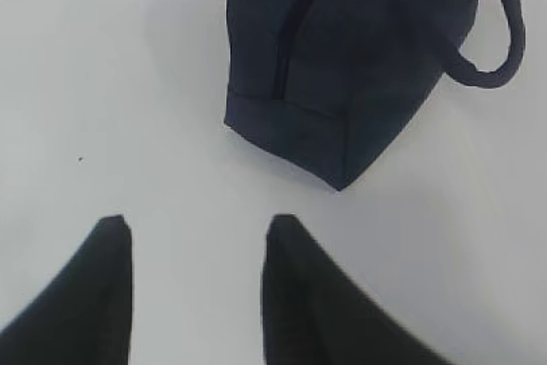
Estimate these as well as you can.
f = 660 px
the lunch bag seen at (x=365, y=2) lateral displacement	right: 11.6 cm
